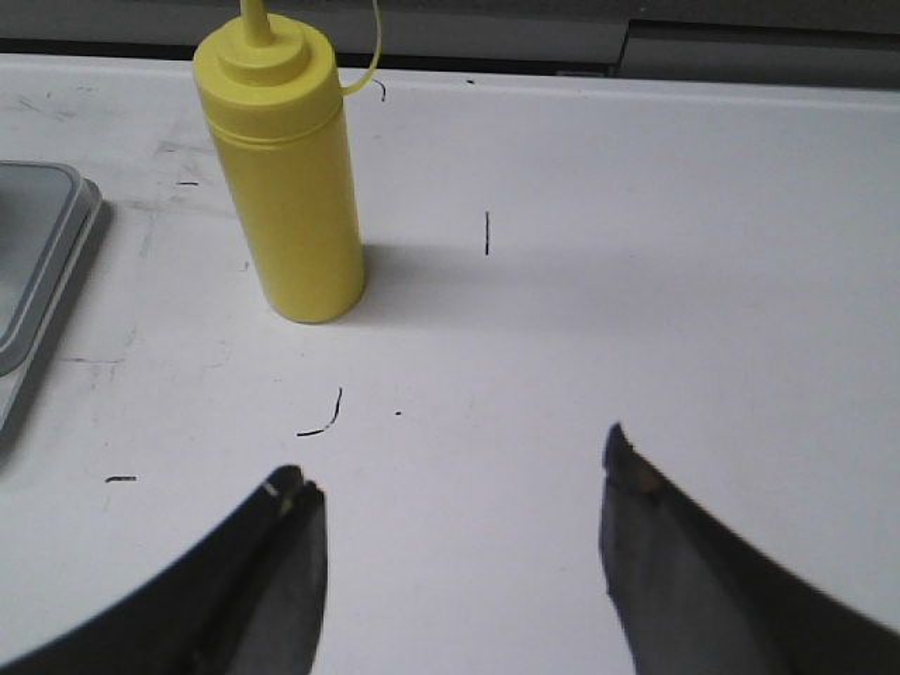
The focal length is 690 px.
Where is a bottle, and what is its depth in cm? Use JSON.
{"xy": [267, 69], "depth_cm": 28.2}
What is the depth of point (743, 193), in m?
0.486
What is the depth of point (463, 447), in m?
0.375
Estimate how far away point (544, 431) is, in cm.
38.1
